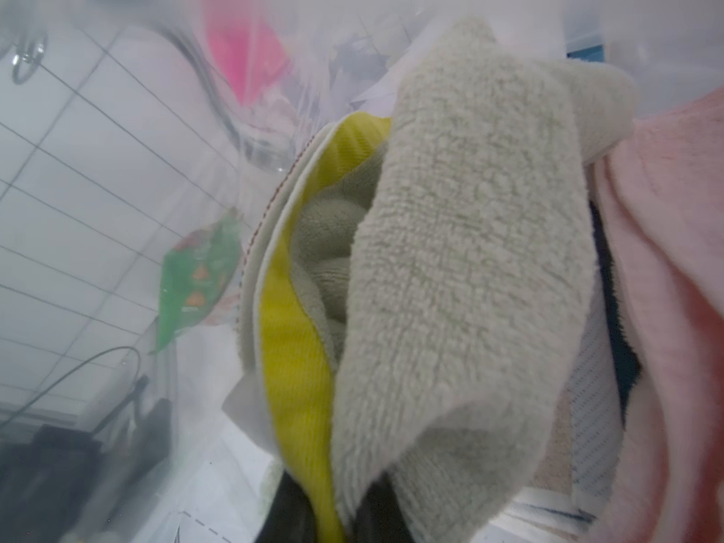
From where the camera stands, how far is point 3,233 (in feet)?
1.207

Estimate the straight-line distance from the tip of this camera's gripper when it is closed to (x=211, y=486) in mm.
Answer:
263

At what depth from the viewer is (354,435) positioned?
6.8 cm

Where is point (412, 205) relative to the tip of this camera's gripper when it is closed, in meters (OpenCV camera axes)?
(0.019, -0.065, -0.023)

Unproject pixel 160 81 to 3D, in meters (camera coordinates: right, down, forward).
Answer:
(-0.283, -0.248, 0.401)

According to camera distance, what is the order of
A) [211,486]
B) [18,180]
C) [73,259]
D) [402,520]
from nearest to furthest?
1. [402,520]
2. [211,486]
3. [18,180]
4. [73,259]

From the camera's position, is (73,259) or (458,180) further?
(73,259)

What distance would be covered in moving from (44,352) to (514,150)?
26.22 inches

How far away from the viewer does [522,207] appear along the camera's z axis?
0.238ft

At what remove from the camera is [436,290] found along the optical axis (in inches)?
2.80

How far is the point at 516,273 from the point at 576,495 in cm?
13.2

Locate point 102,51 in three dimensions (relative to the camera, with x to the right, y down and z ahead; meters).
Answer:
(-0.331, -0.260, 0.357)

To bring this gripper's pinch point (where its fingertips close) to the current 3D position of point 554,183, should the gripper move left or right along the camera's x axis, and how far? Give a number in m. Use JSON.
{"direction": "right", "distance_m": 0.051}

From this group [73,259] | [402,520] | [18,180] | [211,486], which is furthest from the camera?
[73,259]

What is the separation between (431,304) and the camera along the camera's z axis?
2.80 inches

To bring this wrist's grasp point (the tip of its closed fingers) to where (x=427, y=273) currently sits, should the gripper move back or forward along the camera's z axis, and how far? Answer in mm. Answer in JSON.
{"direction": "back", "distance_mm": 23}

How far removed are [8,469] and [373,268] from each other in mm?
336

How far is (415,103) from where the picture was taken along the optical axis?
0.246 ft

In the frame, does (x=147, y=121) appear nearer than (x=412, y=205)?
No

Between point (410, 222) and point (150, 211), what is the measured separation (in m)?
0.525

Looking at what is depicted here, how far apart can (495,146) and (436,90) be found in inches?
0.73

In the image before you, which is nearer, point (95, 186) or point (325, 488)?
point (325, 488)

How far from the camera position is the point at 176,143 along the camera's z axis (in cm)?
44.3

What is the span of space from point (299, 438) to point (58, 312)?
1.925ft

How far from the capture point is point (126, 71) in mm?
378

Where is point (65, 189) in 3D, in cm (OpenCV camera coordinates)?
(-41.6, -10.7, 39.0)

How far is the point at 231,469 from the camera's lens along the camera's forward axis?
0.883 feet
